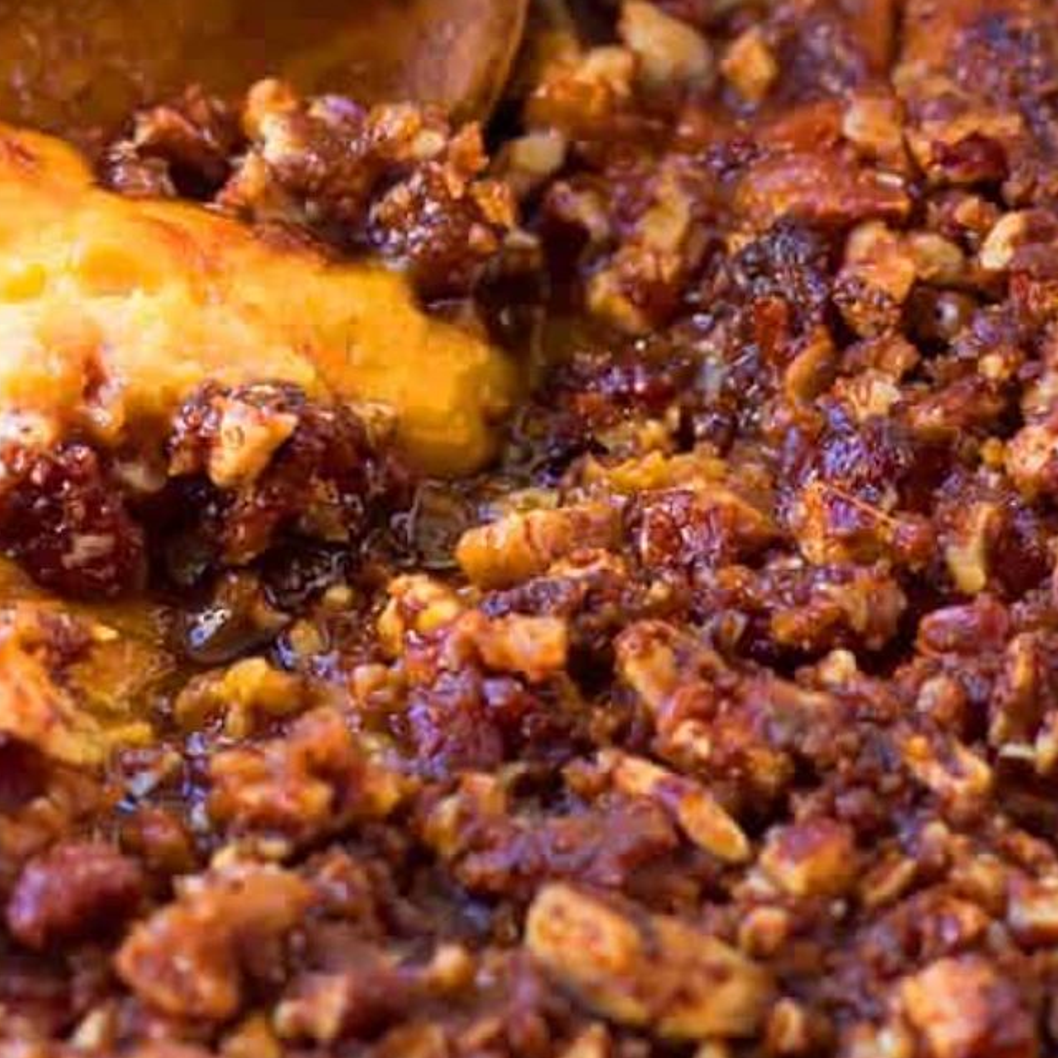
[request] Camera distance of the candied pecan at <644, 967> (meters)? Number only.
[reply] 0.324
[request] In this picture, how far from the camera is point <282, 459> (meters)? Number only.
[reply] 0.371
[request] How far back from the lens is point <666, 678> (meters)? Number only.
[reply] 0.349
[request] Find the distance between point <868, 169> and the camera. Use meters. Number only.
[reply] 0.401
[request] How far is point <868, 169> located from the candied pecan at <644, 967> (meters)? Number only.
[reply] 0.103
[request] Say the depth of point <247, 995>. Use meters. Number only.
[reply] 0.324
